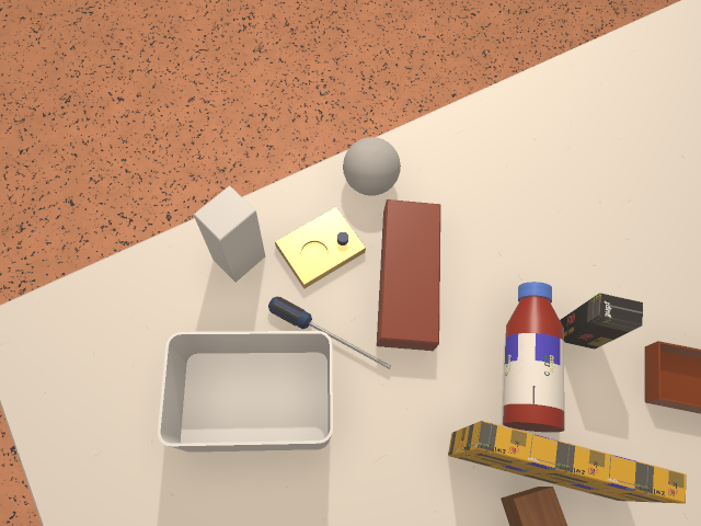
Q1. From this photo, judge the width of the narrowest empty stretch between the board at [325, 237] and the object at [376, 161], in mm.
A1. 24 millimetres

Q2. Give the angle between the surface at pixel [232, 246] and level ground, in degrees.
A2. 90 degrees

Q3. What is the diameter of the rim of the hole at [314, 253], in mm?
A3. 26 millimetres

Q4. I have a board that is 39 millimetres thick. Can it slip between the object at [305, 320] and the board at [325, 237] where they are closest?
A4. no

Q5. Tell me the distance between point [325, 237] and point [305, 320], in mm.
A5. 86 millimetres

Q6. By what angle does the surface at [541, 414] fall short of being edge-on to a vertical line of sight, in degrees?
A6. 86 degrees

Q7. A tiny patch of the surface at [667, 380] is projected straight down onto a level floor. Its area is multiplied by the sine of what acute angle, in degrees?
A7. 90 degrees

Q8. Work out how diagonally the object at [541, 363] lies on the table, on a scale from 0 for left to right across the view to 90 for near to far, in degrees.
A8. 82 degrees

